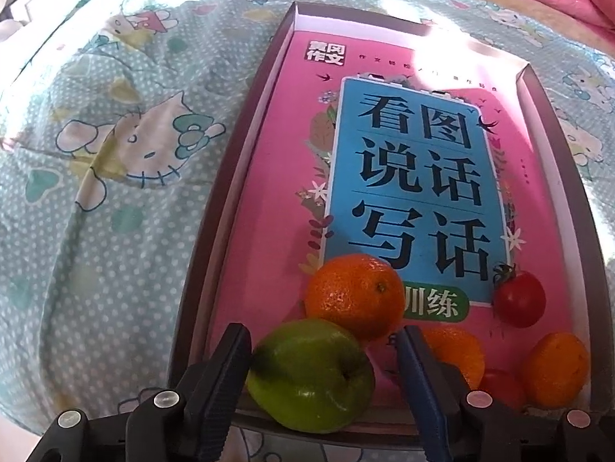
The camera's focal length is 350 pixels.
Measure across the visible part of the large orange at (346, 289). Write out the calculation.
Physical size ≈ 4.1 cm
Edge pixels: (314, 274), (402, 317)
Apparent size = √((402 − 314)² + (317 − 274)²) = 98 px
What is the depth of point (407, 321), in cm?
16.4
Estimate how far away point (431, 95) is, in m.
0.244
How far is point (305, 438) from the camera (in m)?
0.112
